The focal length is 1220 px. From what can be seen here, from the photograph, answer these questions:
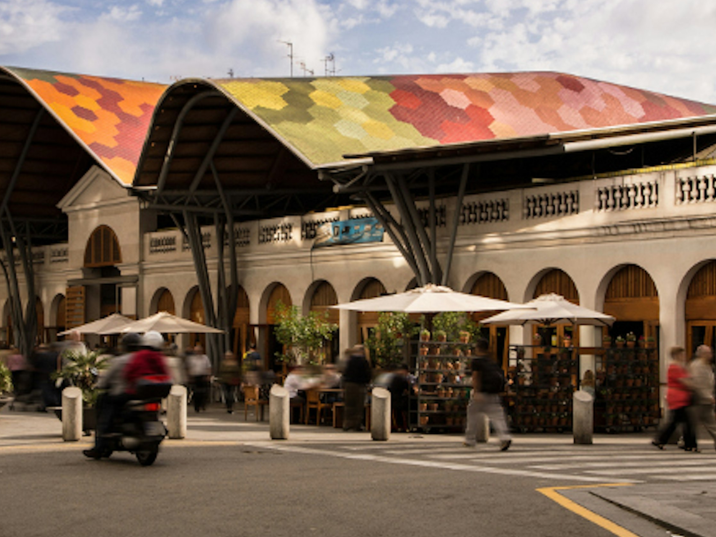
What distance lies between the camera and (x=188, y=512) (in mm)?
11243

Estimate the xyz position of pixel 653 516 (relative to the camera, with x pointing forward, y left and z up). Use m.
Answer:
(10.64, -2.56, -2.15)

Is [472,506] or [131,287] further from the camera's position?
[131,287]

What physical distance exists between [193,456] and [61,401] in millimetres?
8585

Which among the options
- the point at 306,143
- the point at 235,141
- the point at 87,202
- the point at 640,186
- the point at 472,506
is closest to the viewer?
the point at 472,506

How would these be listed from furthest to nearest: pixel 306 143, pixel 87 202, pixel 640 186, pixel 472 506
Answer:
pixel 87 202 > pixel 306 143 > pixel 640 186 > pixel 472 506

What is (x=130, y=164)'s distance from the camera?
38.7 metres

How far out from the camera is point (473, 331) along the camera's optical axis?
990 inches

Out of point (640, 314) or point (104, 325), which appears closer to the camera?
point (640, 314)

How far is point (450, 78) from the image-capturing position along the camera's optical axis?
3754 cm

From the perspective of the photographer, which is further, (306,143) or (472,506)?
(306,143)

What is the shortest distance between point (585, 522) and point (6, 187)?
3957cm

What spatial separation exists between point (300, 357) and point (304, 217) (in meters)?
5.27

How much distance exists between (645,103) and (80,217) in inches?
813

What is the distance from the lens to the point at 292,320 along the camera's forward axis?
30646 millimetres

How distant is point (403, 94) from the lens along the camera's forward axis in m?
35.9

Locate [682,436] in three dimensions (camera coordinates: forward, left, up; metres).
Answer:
(18.34, -4.83, -2.50)

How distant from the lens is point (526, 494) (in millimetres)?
12640

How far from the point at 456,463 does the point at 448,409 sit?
6.25 metres

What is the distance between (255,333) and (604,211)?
1428 cm

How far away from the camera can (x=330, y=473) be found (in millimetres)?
14904

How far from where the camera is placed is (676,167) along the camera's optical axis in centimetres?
2447

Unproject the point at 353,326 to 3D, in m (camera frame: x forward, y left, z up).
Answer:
(32.97, 0.12, -1.58)
